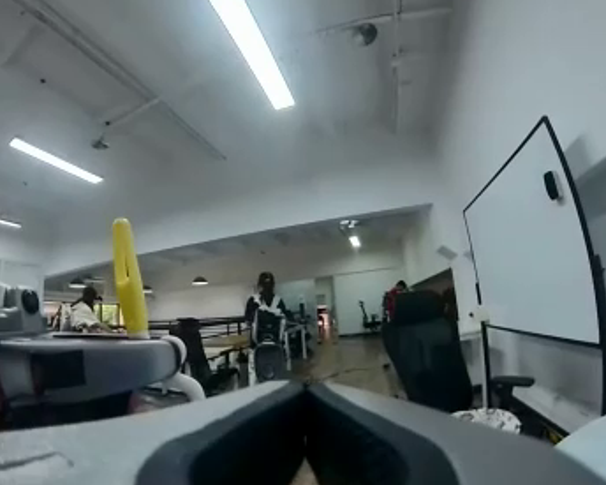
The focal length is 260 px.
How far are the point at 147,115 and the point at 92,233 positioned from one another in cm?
288.5

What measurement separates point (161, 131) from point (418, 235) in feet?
14.89

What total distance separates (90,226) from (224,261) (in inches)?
109.41

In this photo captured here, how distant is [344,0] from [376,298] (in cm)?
468.7

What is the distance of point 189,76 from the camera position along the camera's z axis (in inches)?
93.61

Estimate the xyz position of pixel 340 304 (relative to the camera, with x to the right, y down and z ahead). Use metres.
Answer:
(0.756, 1.233, 5.187)

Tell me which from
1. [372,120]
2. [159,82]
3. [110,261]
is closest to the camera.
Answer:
[159,82]

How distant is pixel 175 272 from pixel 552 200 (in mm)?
6050

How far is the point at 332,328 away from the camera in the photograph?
16.539 ft

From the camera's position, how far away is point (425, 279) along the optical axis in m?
4.74

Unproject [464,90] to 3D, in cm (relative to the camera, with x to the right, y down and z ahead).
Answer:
(132.1, -125.6, 182.3)

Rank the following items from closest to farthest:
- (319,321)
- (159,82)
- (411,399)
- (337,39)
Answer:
(411,399), (337,39), (159,82), (319,321)

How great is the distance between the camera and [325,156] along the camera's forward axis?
3.40 metres

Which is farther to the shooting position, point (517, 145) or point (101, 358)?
point (517, 145)

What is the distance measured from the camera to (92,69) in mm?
2108

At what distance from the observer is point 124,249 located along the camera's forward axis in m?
0.17

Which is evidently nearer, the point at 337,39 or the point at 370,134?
the point at 337,39

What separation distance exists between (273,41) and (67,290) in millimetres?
7201

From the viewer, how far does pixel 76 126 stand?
2822mm

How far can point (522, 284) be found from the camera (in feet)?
3.93

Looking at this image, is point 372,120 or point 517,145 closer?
point 517,145

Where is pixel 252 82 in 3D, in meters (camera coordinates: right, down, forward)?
(-0.527, -1.682, 2.529)

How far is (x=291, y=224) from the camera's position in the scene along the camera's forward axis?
131.45 inches
